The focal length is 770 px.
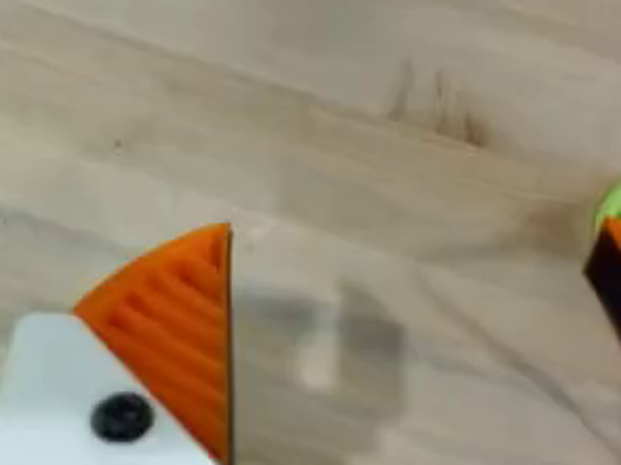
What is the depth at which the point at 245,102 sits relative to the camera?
0.557 meters

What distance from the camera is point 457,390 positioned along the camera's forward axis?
0.559 m

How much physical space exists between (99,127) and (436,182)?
0.811 feet

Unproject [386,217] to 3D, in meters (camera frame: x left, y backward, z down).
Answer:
(-0.054, -0.565, -0.010)

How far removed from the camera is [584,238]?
584 millimetres

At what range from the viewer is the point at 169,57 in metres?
0.552

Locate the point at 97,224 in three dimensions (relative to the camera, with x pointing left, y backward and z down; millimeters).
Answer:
(152, -534, -6)

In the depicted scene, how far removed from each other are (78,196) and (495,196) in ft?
0.985

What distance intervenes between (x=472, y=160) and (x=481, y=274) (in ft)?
0.272

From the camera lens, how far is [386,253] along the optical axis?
1.843 feet

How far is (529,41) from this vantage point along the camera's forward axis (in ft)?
1.957

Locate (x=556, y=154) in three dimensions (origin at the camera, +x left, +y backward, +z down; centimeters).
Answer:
(-17.8, -58.9, -5.7)

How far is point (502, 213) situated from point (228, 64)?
0.740ft

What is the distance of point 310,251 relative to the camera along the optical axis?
1.808 feet

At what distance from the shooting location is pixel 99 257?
53.1 centimetres

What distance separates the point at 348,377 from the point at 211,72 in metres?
0.240

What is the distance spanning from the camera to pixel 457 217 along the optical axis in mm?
573

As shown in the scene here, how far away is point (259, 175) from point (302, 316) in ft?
0.347
